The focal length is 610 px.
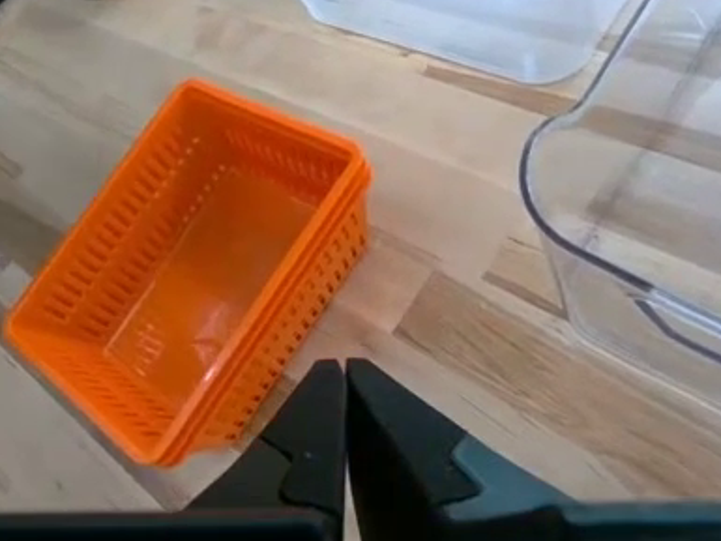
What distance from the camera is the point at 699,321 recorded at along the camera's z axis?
259 millimetres

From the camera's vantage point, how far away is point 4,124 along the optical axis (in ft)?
1.464

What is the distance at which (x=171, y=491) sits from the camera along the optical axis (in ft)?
0.960

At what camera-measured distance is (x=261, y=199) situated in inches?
13.16

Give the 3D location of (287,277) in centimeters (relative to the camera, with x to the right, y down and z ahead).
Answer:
(-3.0, 0.3, 24.2)

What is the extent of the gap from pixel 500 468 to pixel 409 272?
0.783 feet

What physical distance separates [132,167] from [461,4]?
21.2 cm

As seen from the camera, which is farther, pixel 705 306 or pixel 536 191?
pixel 536 191

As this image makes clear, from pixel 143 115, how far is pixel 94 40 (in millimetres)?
105

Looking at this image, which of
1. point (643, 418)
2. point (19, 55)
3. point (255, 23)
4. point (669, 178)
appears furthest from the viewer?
point (19, 55)

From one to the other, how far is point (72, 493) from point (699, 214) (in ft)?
1.092

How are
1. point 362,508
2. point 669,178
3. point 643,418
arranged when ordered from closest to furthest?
point 362,508, point 643,418, point 669,178

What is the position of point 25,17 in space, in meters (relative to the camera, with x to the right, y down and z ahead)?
(-0.290, -0.219, 0.496)

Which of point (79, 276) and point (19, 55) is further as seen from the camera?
point (19, 55)

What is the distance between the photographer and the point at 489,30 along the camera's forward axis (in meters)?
0.350

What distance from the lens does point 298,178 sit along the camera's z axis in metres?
0.308

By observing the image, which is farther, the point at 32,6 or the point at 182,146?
the point at 32,6

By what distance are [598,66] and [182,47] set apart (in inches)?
10.58

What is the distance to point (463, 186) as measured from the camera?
317mm

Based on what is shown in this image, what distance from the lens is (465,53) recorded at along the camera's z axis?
0.349 meters

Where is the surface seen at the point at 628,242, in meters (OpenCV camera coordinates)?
(0.117, -0.012, 0.284)

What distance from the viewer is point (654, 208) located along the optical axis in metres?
0.287

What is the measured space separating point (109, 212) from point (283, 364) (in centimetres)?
11.5
